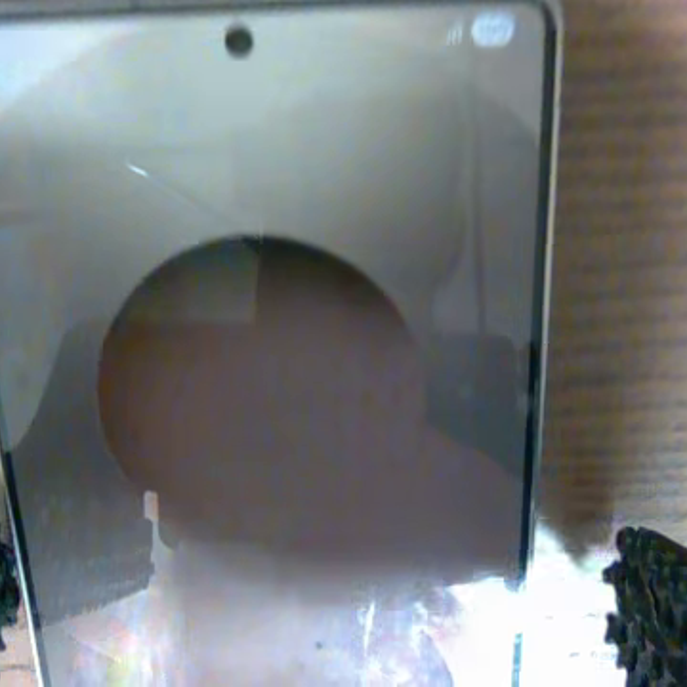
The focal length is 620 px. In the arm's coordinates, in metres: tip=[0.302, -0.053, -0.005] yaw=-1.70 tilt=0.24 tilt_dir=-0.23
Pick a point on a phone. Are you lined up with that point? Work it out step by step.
Phone: pixel (254, 287)
Going straight down, the gripper lands at: (319, 563)
Error right in the picture ≈ -0.009 m
Error up in the picture ≈ 0.043 m
Picture right, in the arm's axes = (cos(yaw), sin(yaw)) = (cos(-1.70), sin(-1.70)) = (-0.129, -0.992)
Picture up, in the arm's axes = (-sin(yaw), cos(yaw)) = (0.992, -0.129)
Move = error right × picture right + error up × picture up = -0.009 × (-0.129, -0.992) + 0.043 × (0.992, -0.129) = (0.044, 0.003) m
New position = tip + move = (0.302, -0.053) + (0.044, 0.003) = (0.346, -0.050) m
Distance to move = √(0.044² + 0.003²) = 0.044 m
Lined up (within 0.02 m)? 0.044 ≥ 0.02, so no
